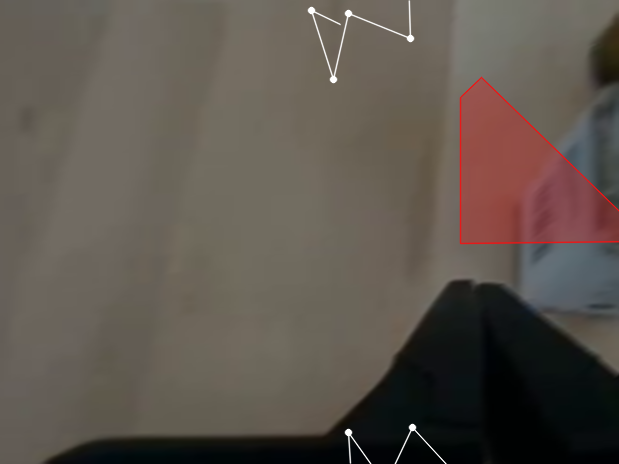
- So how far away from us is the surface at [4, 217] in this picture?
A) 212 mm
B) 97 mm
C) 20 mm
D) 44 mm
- A
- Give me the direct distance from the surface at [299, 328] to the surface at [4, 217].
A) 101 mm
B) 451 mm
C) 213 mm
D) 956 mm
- A
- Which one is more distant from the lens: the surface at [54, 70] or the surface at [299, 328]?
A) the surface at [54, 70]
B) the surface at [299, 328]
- A
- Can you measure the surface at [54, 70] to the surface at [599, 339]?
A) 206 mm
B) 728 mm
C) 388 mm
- A
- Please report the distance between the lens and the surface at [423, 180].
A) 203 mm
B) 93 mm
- A
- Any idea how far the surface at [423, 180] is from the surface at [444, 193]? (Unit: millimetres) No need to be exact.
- 8 mm
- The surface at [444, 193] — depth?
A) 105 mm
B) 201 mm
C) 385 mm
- B
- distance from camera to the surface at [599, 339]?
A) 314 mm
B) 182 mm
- B
